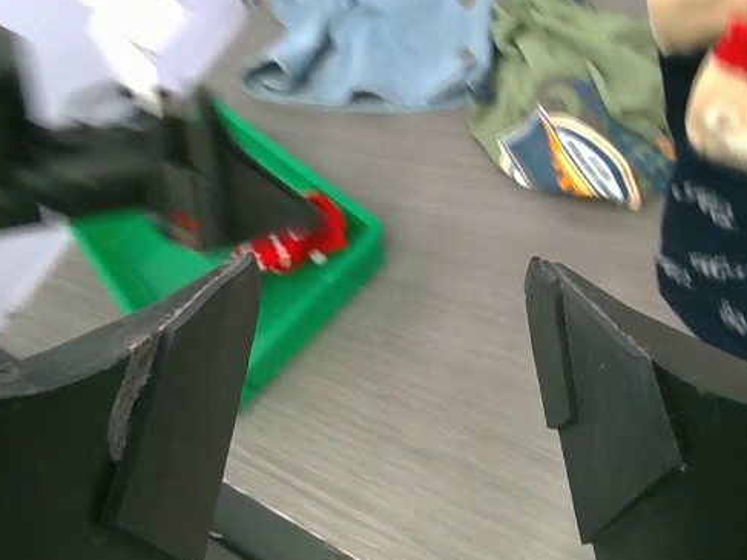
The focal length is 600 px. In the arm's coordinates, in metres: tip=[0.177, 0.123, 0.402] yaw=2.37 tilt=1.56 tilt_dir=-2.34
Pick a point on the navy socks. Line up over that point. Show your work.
Navy socks: pixel (740, 250)
Spot straight below the gripper: (580, 543)
Gap right in the picture ≈ 0.119 m
Gap up in the picture ≈ 0.087 m
Picture right, in the arm's axes = (cos(yaw), sin(yaw)) = (cos(2.37), sin(2.37)) = (-0.717, 0.697)
Picture up, in the arm's axes = (-sin(yaw), cos(yaw)) = (-0.697, -0.717)
Move = gap right × picture right + gap up × picture up = 0.119 × (-0.717, 0.697) + 0.087 × (-0.697, -0.717) = (-0.146, 0.021) m
Goal = tip + move = (0.177, 0.123) + (-0.146, 0.021) = (0.031, 0.144) m
Length of the move = √((-0.146)² + 0.021²) = 0.148 m
Lined up before the move (within 0.02 m)? 0.148 ≥ 0.02, so no
